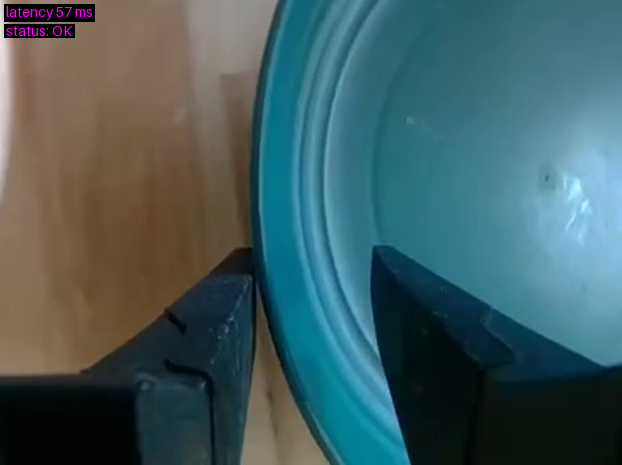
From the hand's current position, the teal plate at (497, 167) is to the right.
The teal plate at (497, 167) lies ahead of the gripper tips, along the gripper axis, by 3.1 centimetres.
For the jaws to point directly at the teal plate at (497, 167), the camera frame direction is up.
